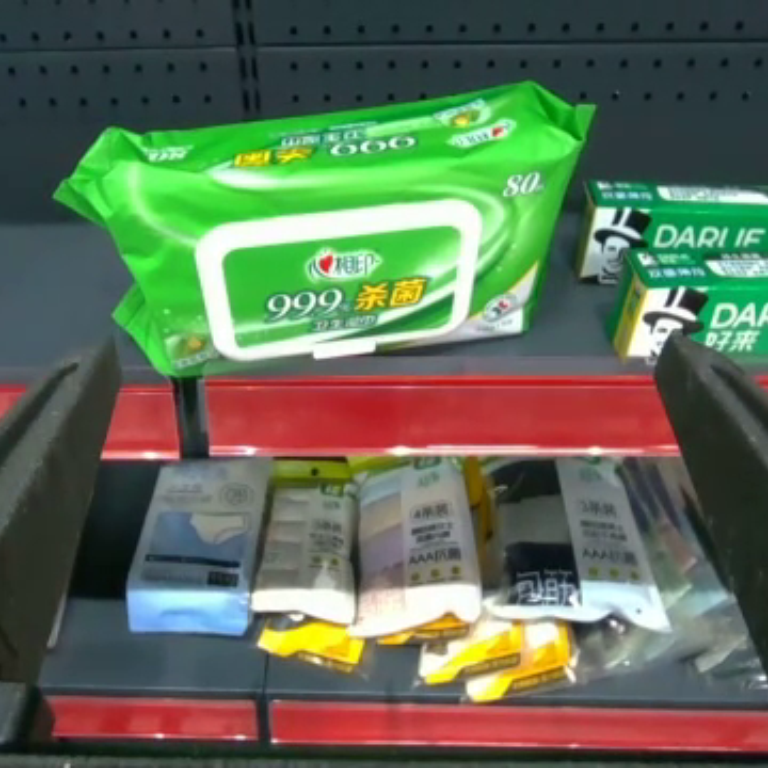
gripper aperture needed for the green wipes pack at 329,235? [inches] Just the number.

4.3

How far away does the green wipes pack at 329,235 sit from the point where this was shot? [inches] Just the number.

11.6

Check the length of the green wipes pack at 329,235. [inches] Just the number.

7.4

